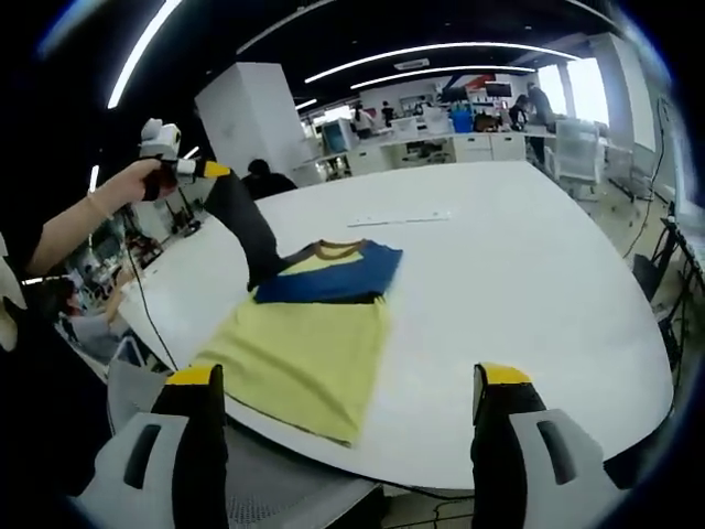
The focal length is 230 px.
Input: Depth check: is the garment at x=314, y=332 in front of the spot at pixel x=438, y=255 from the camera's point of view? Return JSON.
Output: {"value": true}
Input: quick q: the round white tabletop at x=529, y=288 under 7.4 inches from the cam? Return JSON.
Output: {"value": false}
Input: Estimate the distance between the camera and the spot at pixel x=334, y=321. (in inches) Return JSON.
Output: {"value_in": 15.1}
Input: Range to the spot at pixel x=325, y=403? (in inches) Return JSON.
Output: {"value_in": 10.3}
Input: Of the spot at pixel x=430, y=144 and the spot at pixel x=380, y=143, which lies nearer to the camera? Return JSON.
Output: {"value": "spot at pixel x=380, y=143"}
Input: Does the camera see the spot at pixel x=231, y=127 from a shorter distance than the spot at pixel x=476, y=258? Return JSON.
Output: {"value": false}
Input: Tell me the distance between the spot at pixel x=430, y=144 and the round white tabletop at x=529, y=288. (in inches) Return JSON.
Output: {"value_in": 184.2}
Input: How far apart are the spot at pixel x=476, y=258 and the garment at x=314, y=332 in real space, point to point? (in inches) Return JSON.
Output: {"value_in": 12.9}
